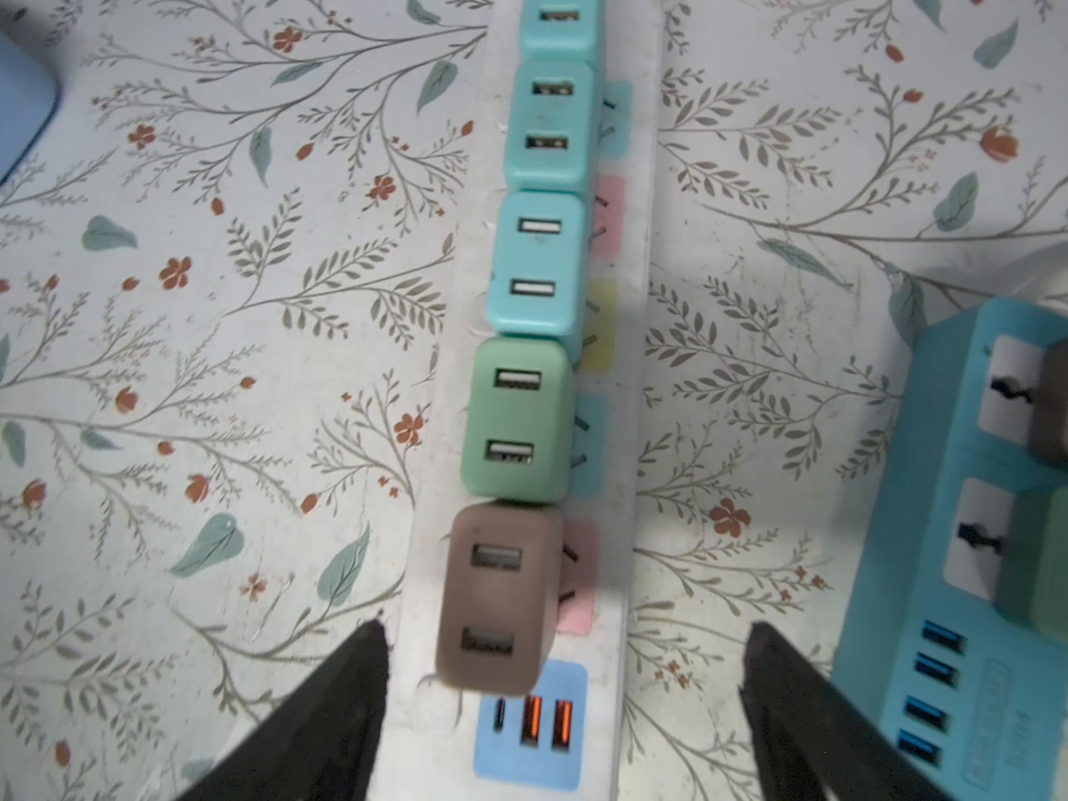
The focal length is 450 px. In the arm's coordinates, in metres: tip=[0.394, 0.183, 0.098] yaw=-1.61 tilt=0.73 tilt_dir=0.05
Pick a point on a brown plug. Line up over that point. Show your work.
Brown plug: at (500, 599)
Spot straight below the gripper: (574, 599)
Gap right in the image ≈ -0.016 m
Gap up in the image ≈ 0.006 m
Image right, in the arm's axes = (cos(yaw), sin(yaw)) = (cos(-1.61), sin(-1.61)) = (-0.039, -0.999)
Image up, in the arm's axes = (-sin(yaw), cos(yaw)) = (0.999, -0.039)
Move = gap right · image right + gap up · image up = -0.016 · (-0.039, -0.999) + 0.006 · (0.999, -0.039) = (0.007, 0.016) m
Target = tip + move = (0.394, 0.183) + (0.007, 0.016) = (0.401, 0.199) m
Distance to move = √(0.007² + 0.016²) = 0.017 m
Lined up already (within 0.02 m)? 0.017 < 0.02, so yes
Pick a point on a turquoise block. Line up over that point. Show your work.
Turquoise block: at (906, 520)
Spot straight below the gripper: (574, 599)
Gap right in the image ≈ 0.115 m
Gap up in the image ≈ 0.023 m
Image right, in the arm's axes = (cos(yaw), sin(yaw)) = (cos(-1.61), sin(-1.61)) = (-0.039, -0.999)
Image up, in the arm's axes = (-sin(yaw), cos(yaw)) = (0.999, -0.039)
Move = gap right · image right + gap up · image up = 0.115 · (-0.039, -0.999) + 0.023 · (0.999, -0.039) = (0.018, -0.116) m
Target = tip + move = (0.394, 0.183) + (0.018, -0.116) = (0.412, 0.067) m
Distance to move = √(0.018² + (-0.116)²) = 0.117 m
Lined up already (within 0.02 m)? 0.117 ≥ 0.02, so no
